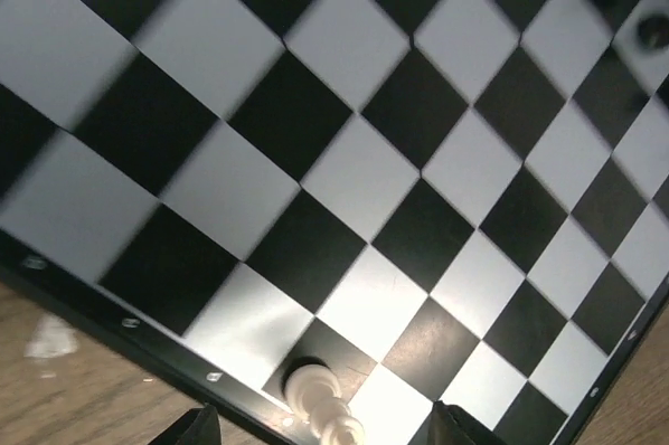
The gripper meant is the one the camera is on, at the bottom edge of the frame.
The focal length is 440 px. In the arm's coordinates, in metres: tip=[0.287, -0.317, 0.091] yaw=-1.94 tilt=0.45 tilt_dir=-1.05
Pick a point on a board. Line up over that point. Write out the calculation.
Board: pixel (412, 196)
Going straight down, the gripper lands at: (276, 358)
Offset right in the picture ≈ 0.050 m
Offset up in the picture ≈ 0.056 m
Picture right, in the arm's axes = (cos(yaw), sin(yaw)) = (cos(-1.94), sin(-1.94)) = (-0.361, -0.933)
Picture up, in the arm's axes = (-sin(yaw), cos(yaw)) = (0.933, -0.361)
Move = offset right * picture right + offset up * picture up = 0.050 * (-0.361, -0.933) + 0.056 * (0.933, -0.361) = (0.034, -0.067) m
New position = tip + move = (0.287, -0.317) + (0.034, -0.067) = (0.321, -0.384) m
Length of the move = sqrt(0.034^2 + (-0.067)^2) = 0.075 m
Lined up before moving (within 0.02 m)? 0.075 >= 0.02, so no
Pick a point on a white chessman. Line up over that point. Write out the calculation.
White chessman: pixel (312, 390)
Going straight down, the gripper lands at: (276, 358)
Offset right in the picture ≈ 0.010 m
Offset up in the picture ≈ -0.008 m
Picture right, in the arm's axes = (cos(yaw), sin(yaw)) = (cos(-1.94), sin(-1.94)) = (-0.361, -0.933)
Picture up, in the arm's axes = (-sin(yaw), cos(yaw)) = (0.933, -0.361)
Move = offset right * picture right + offset up * picture up = 0.010 * (-0.361, -0.933) + (-0.008) * (0.933, -0.361) = (-0.011, -0.006) m
New position = tip + move = (0.287, -0.317) + (-0.011, -0.006) = (0.276, -0.323) m
Length of the move = sqrt((-0.011)^2 + (-0.006)^2) = 0.013 m
Lined up before moving (within 0.02 m)? 0.013 < 0.02, so yes
